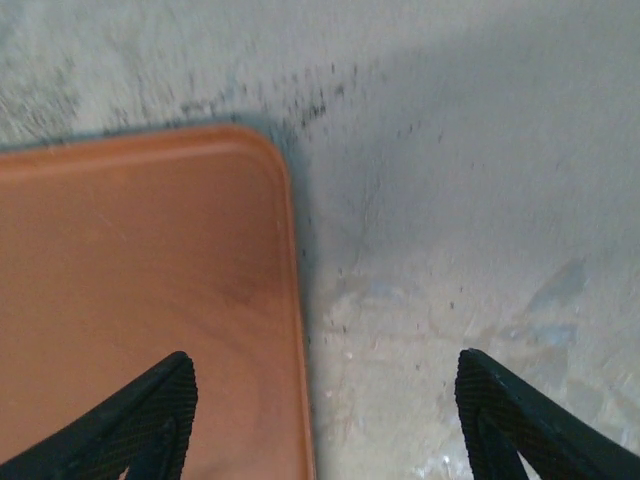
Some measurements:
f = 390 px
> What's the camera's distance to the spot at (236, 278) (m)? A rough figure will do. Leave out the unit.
0.19
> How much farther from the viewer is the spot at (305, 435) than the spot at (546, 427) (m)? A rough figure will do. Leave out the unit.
0.11
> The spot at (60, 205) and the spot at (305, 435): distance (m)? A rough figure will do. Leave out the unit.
0.17
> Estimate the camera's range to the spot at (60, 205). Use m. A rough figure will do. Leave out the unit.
0.20
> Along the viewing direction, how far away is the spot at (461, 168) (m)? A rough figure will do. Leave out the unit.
0.19
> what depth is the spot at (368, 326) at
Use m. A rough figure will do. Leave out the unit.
0.18
